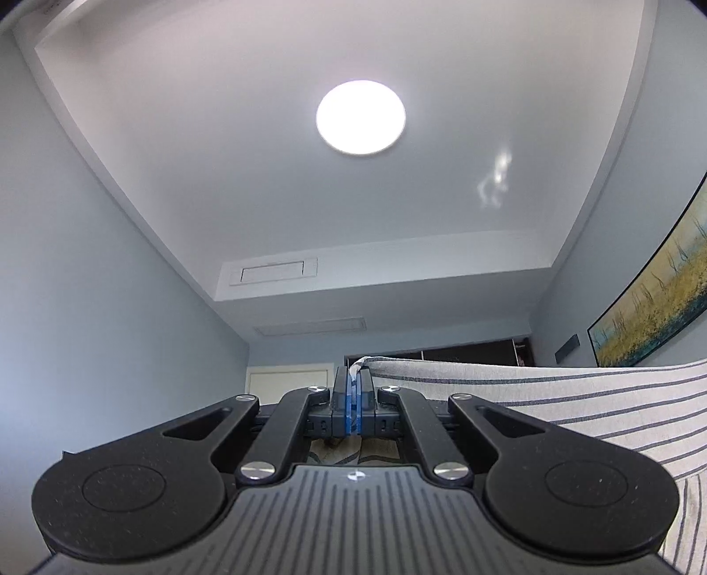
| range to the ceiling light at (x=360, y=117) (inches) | 56 |
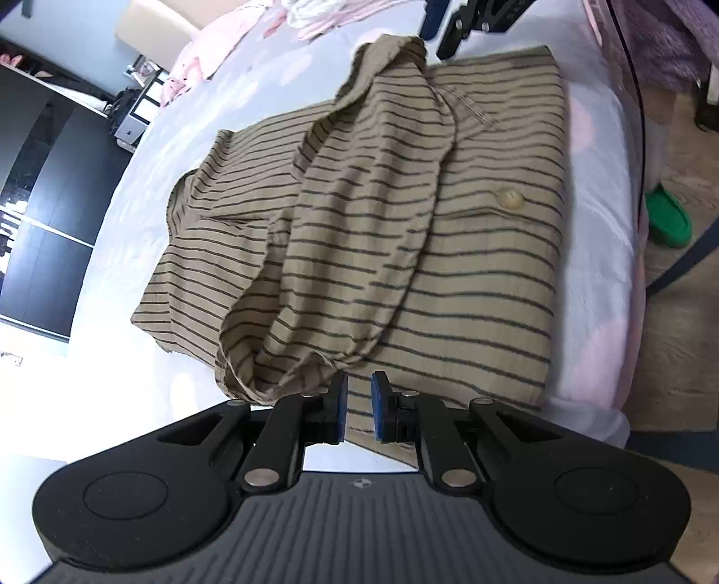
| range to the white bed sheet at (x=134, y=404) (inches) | 16 |
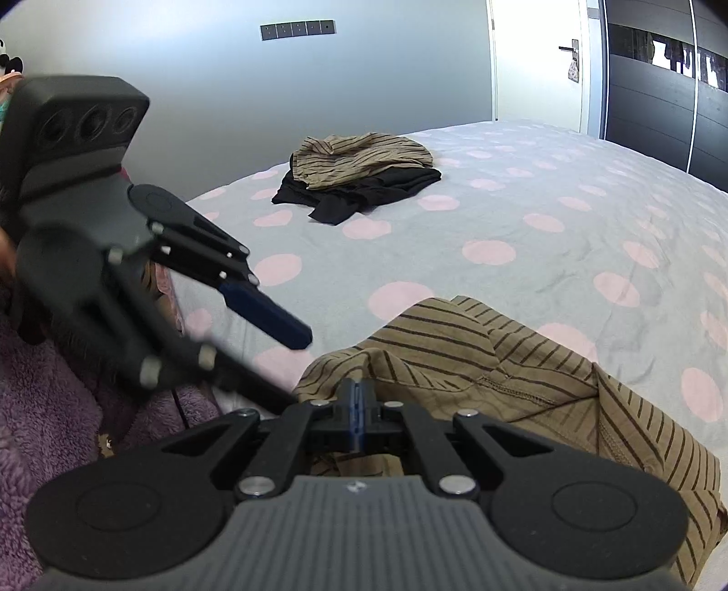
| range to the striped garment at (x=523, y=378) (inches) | 8 |
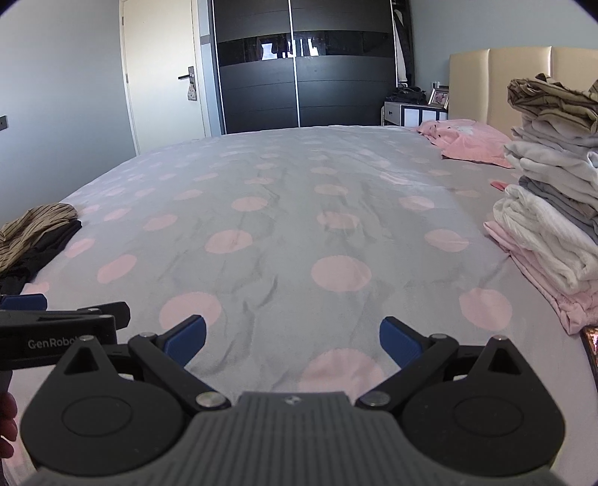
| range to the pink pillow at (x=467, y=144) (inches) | 32 |
